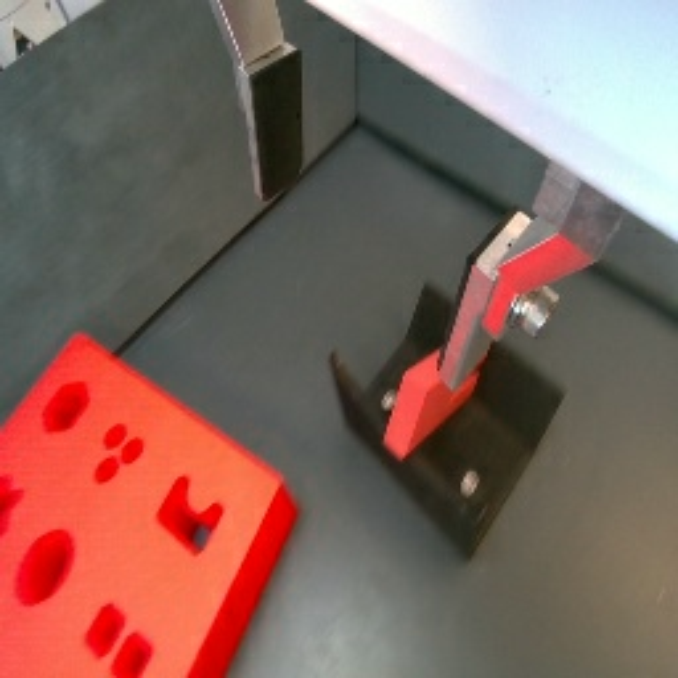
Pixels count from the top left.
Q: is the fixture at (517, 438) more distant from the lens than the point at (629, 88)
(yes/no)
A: yes
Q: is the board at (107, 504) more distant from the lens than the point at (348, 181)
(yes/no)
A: no
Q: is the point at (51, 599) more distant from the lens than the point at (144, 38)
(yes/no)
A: no
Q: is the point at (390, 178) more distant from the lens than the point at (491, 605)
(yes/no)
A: yes
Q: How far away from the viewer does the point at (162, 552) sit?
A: 267 mm
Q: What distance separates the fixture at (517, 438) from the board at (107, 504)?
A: 296 mm
